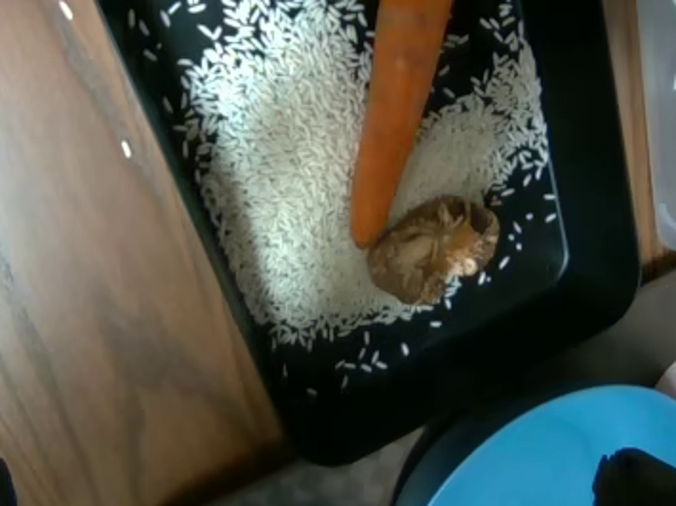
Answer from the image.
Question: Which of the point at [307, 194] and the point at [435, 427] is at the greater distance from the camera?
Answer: The point at [435, 427].

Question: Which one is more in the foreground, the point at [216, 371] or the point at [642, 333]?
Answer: The point at [216, 371].

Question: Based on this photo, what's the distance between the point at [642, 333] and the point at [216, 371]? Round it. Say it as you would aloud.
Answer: Ten inches.

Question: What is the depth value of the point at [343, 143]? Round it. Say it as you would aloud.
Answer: Eleven inches.

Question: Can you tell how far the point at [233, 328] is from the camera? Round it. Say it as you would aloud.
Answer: Eleven inches.

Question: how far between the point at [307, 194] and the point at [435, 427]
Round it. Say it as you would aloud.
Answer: Six inches.

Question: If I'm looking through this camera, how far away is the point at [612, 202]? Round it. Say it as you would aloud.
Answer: Twelve inches.

